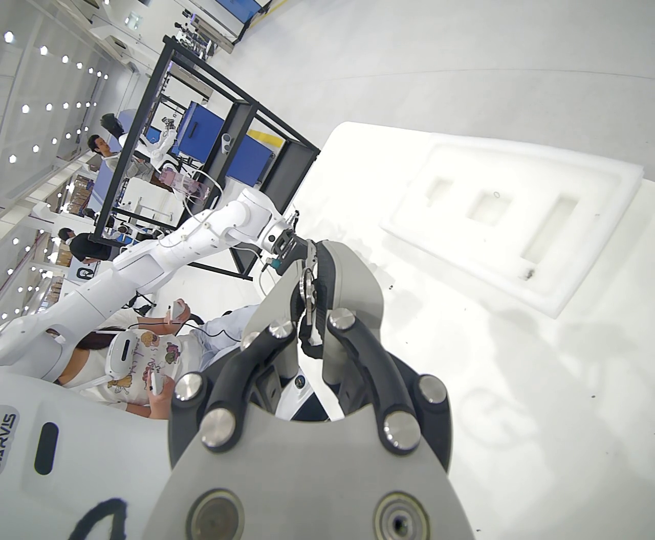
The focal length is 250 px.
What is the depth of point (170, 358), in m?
0.893
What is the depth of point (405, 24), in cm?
157.9
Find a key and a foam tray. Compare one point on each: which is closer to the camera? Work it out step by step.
Key: at (307, 286), depth ≈ 11.0 cm
Foam tray: at (511, 219), depth ≈ 33.4 cm
Depths: 11.0 < 33.4
Answer: key
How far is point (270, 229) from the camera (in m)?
0.479
